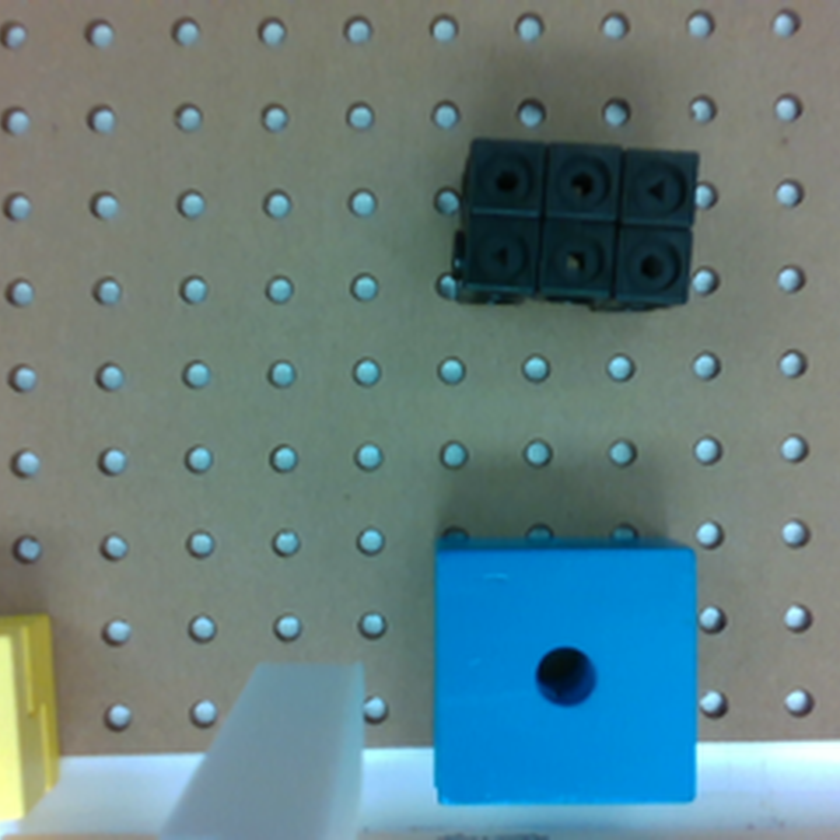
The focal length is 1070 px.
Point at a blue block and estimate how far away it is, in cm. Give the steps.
Pixel: (565, 638)
Edge pixels: (565, 540), (565, 803)
Size in pixels = 803 − 540 = 263 px
Physical size ≈ 7.0 cm
Distance from the camera = focal length × physical size ÷ size in pixels = 1070 × 7.0 ÷ 263 = 28.5 cm
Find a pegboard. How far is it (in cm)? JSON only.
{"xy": [155, 239], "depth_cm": 31.7}
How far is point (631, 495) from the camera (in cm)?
31.9
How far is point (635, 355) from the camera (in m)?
0.319
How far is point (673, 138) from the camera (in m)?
0.319
